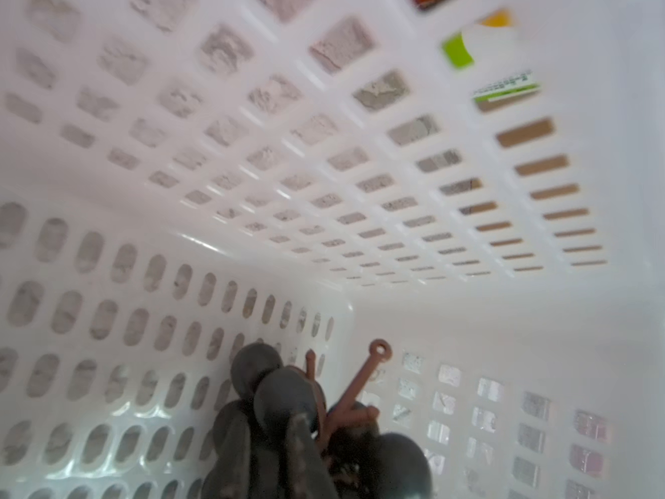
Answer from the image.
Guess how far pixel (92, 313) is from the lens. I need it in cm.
8.4 centimetres.

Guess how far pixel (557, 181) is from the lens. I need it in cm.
7.7 centimetres.

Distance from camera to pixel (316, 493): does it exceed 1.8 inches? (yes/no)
Yes.

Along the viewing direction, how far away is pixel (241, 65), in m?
0.053 metres.

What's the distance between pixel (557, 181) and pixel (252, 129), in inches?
2.4 inches.

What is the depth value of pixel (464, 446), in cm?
13.8 centimetres.

